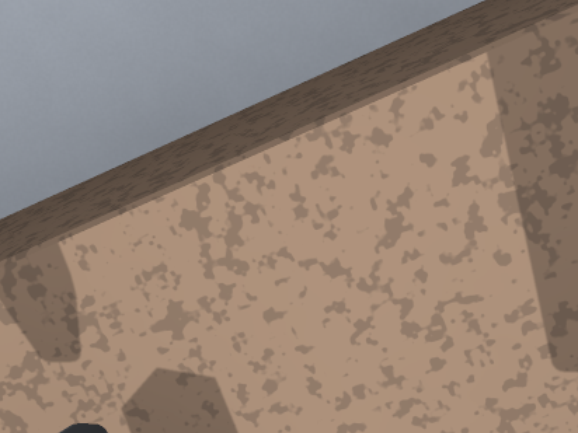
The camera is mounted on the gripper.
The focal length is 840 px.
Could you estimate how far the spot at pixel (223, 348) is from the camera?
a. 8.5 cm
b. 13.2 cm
b.
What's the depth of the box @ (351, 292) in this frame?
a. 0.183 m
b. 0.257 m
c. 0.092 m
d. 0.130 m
d.
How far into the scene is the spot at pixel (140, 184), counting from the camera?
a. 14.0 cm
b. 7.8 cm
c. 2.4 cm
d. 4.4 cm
a.
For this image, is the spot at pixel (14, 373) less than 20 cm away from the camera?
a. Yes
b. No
a.
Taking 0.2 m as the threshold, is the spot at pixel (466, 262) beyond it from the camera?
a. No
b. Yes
a.
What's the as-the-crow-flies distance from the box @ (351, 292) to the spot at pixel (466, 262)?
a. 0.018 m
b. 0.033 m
a.
